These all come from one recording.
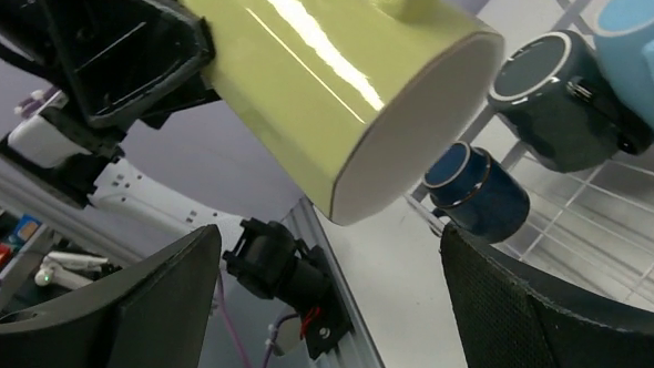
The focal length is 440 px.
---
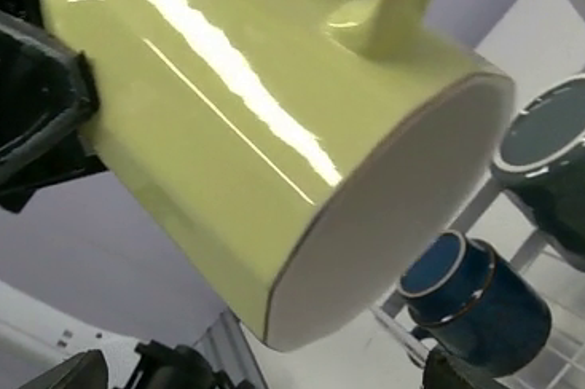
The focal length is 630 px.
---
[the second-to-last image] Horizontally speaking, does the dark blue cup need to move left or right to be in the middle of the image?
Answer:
left
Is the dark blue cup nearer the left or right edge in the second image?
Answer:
right
